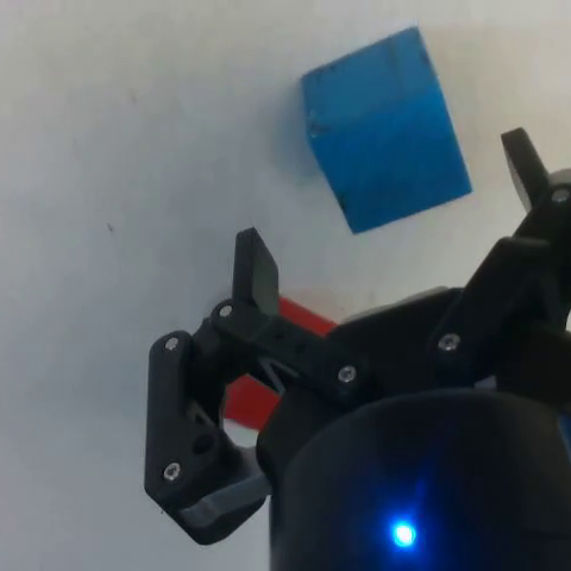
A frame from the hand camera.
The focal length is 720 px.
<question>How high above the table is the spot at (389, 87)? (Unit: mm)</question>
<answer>39</answer>
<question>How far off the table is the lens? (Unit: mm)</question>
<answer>275</answer>
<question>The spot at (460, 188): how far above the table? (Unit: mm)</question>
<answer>52</answer>
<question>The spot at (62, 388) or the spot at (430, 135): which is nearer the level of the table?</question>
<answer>spot at (62, 388)</answer>
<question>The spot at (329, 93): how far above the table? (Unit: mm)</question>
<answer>26</answer>
